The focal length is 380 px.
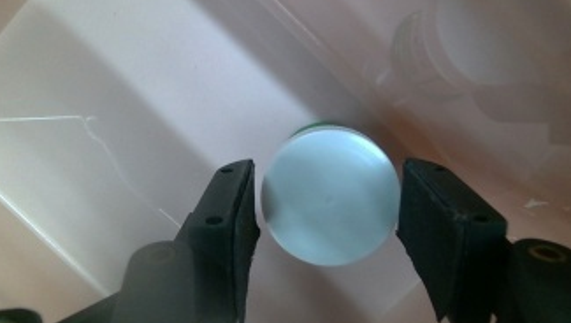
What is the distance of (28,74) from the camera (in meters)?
0.164

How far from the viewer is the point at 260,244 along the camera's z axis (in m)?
0.169

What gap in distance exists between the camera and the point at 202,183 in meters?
0.166

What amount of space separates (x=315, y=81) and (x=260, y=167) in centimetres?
4.3

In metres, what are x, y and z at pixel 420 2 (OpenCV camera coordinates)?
(0.054, -0.063, 0.150)

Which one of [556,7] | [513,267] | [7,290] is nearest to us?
[513,267]

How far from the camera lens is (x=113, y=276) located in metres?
0.175

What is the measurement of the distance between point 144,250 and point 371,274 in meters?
0.121

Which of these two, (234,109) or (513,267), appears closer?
(513,267)

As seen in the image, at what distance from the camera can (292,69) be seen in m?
0.157

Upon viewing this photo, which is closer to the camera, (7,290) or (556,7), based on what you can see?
(556,7)

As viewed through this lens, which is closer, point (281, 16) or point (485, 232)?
point (485, 232)

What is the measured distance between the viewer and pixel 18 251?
0.174 meters

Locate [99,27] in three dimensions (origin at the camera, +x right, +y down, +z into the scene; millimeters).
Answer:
(-77, -56, 160)

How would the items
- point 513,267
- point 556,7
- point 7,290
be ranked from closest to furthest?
point 513,267 → point 556,7 → point 7,290

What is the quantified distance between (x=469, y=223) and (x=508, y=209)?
0.366 ft

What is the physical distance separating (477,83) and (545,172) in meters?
0.049

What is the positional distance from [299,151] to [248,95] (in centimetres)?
7.2

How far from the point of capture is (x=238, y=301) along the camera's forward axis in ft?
0.250

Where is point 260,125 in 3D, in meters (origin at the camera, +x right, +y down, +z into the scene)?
(-0.010, -0.015, 0.161)

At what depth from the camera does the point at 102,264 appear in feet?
0.571

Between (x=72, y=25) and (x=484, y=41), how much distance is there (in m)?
0.169

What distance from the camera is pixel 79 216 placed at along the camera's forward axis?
17.2 cm
